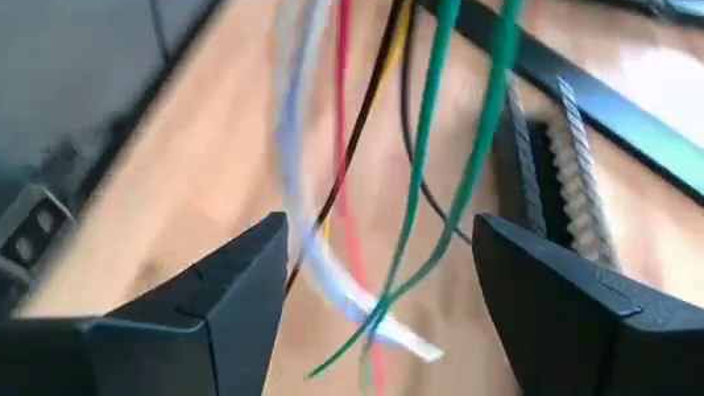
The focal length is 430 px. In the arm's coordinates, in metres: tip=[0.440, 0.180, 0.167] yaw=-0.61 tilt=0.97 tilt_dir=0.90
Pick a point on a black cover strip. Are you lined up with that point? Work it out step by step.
Black cover strip: at (690, 166)
Going straight down, the gripper lands at: (336, 360)
Offset right in the image ≈ 0.296 m
Offset up in the image ≈ 0.154 m
Image right, in the arm's axes = (cos(yaw), sin(yaw)) = (cos(-0.61), sin(-0.61)) = (0.820, -0.573)
Image up, in the arm's axes = (-sin(yaw), cos(yaw)) = (0.573, 0.820)
Move = offset right × image right + offset up × image up = 0.296 × (0.820, -0.573) + 0.154 × (0.573, 0.820) = (0.331, -0.043) m
Goal = tip + move = (0.440, 0.180) + (0.331, -0.043) = (0.771, 0.137) m
Distance to move = √(0.331² + (-0.043)²) = 0.334 m
Lined up (within 0.02 m)? 0.334 ≥ 0.02, so no
